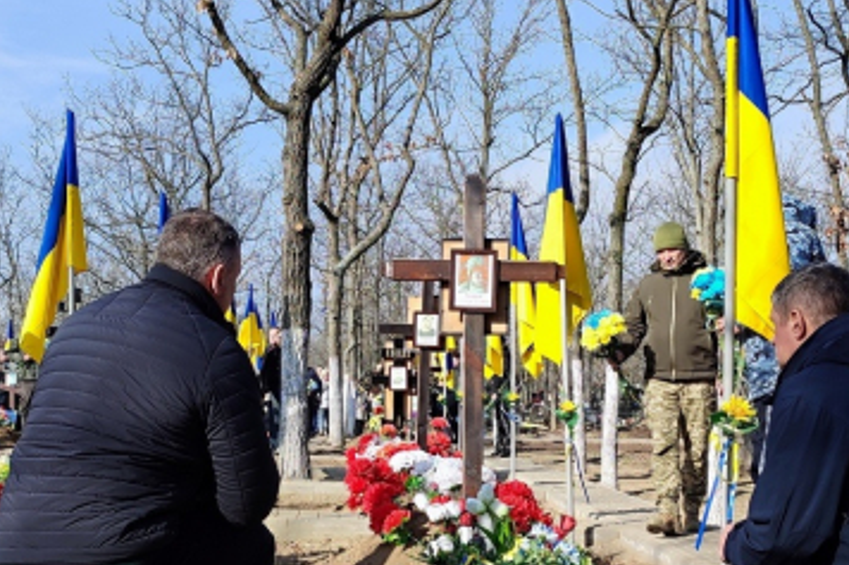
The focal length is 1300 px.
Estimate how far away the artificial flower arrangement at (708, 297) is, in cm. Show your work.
Opposite edges: (714, 267), (713, 327)
Physical size ≈ 37.0 cm
Size in pixels = sqrt((714 - 713)^2 + (327 - 267)^2) = 60 px
Distance = focal length * physical size / size in pixels = 1300 * 37.0 / 60 = 801.7 cm
